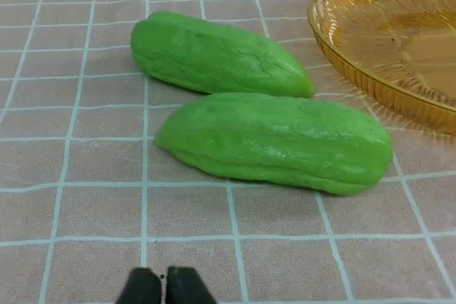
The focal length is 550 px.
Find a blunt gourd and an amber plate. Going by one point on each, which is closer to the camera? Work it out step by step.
Blunt gourd: at (208, 56), depth ≈ 34.2 cm
Amber plate: at (422, 13), depth ≈ 43.2 cm
Depths: 34.2 < 43.2
Answer: blunt gourd
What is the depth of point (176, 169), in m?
0.32
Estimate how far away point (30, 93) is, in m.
0.38
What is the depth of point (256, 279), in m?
0.26
